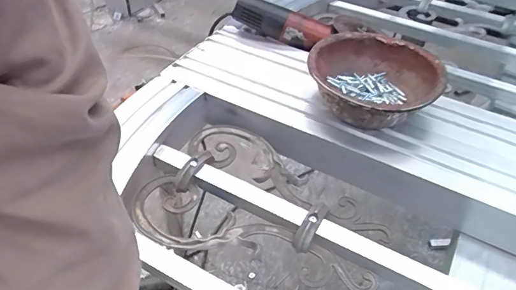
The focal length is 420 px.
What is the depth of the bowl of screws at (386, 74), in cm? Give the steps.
Opposite edges: (309, 74), (447, 74)
Actual size: about 21.1 cm
Size in the image = 447 - 309 = 138 px
Distance from the camera = focal length * actual size / size in the image = 420 * 21.1 / 138 = 64.2 cm
